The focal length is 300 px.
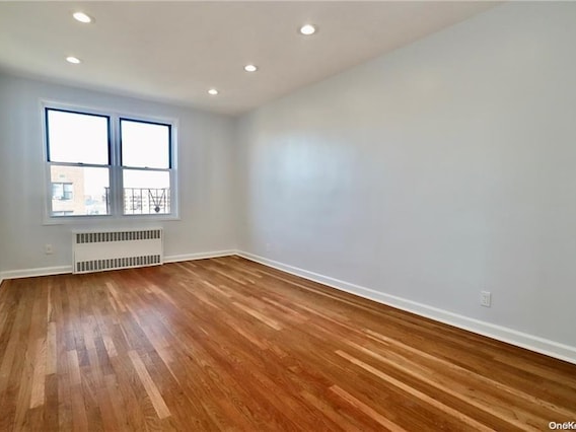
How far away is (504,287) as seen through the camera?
2426 mm

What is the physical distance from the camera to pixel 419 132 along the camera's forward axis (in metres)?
2.95

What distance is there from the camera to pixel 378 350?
2290 millimetres

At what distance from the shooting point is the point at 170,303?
329 centimetres

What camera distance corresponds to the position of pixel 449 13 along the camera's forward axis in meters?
2.49

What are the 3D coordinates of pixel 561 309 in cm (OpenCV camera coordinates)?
(197, 68, 216)

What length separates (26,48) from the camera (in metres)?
3.20

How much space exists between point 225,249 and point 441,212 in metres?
4.23

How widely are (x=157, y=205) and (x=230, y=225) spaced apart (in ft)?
4.63

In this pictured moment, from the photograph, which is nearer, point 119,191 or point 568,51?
point 568,51

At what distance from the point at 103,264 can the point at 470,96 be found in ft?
17.0

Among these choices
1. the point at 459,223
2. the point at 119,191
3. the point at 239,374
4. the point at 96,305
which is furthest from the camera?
the point at 119,191

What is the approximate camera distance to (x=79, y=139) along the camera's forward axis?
15.1ft

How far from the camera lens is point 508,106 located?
2.36m

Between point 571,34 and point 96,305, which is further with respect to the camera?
point 96,305

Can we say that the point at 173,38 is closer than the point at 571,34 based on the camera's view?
No

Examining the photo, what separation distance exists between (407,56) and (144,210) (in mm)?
4498

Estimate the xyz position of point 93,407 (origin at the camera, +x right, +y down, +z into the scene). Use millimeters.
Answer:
(-1063, 1047, 1668)

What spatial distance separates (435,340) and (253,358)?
4.85 feet

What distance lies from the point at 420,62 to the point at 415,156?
90 centimetres

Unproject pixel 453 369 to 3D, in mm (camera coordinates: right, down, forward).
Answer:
(1118, 1034, 2026)

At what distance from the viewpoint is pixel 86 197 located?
4661 mm

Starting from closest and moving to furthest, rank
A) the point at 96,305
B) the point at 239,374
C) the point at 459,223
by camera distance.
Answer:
the point at 239,374 → the point at 459,223 → the point at 96,305
